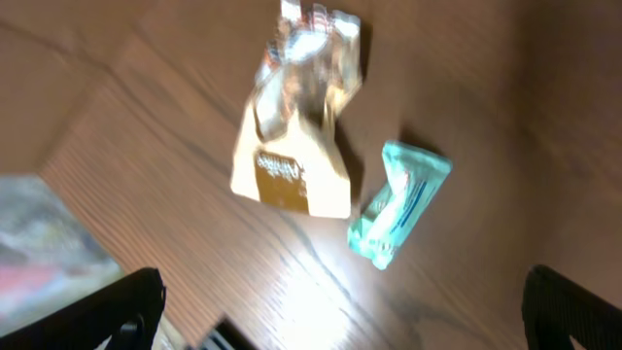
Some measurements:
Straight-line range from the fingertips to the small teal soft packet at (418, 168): 23 centimeters.
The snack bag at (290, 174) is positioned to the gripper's left.
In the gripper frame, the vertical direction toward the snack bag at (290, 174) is down.
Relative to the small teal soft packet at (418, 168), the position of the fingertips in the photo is lower.
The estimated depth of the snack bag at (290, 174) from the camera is 33 centimeters.
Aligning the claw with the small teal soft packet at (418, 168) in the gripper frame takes 10 centimeters right and 6 centimeters down.
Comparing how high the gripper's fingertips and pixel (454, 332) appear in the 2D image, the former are higher.
